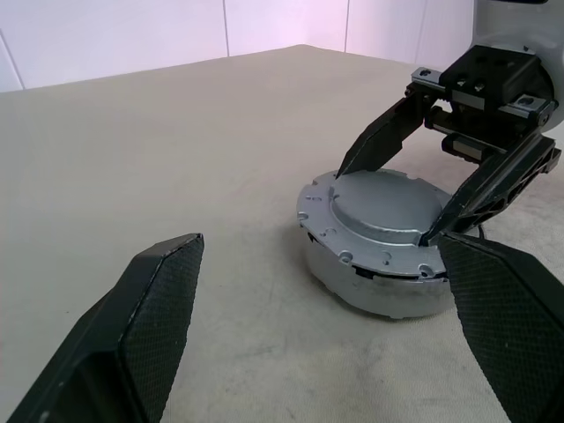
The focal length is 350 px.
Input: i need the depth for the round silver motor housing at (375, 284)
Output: approx. 5.5 inches
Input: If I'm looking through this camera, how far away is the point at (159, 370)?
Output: approx. 2.6 inches
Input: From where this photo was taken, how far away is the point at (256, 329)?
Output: approx. 6.2 inches
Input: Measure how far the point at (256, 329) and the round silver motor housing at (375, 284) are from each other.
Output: approx. 2.3 inches
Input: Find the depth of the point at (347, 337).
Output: approx. 6.0 inches
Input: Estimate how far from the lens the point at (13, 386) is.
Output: approx. 5.3 inches
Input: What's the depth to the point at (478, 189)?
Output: approx. 5.6 inches
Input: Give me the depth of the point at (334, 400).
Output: approx. 5.1 inches
